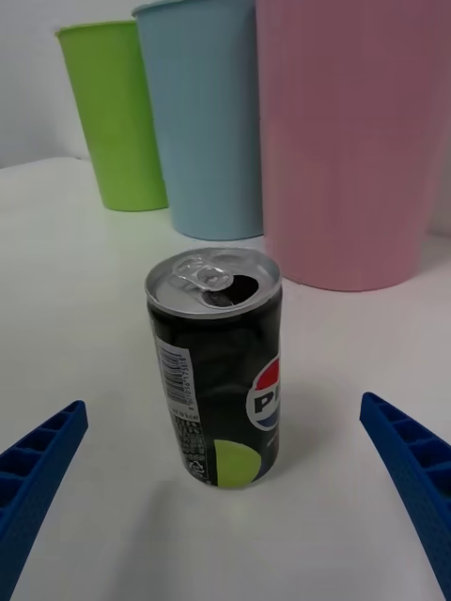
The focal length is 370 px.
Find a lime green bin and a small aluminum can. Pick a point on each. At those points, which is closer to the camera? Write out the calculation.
Lime green bin: pixel (107, 76), depth ≈ 43.7 cm
Small aluminum can: pixel (216, 331), depth ≈ 12.7 cm
Comparison: 12.7 < 43.7
Answer: small aluminum can
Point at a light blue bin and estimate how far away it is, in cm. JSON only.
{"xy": [202, 80], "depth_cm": 33.6}
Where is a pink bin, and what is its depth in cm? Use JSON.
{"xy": [354, 124], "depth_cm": 24.9}
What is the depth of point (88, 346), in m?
0.28
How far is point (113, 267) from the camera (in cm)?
39.2
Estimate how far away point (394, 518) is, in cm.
16.1
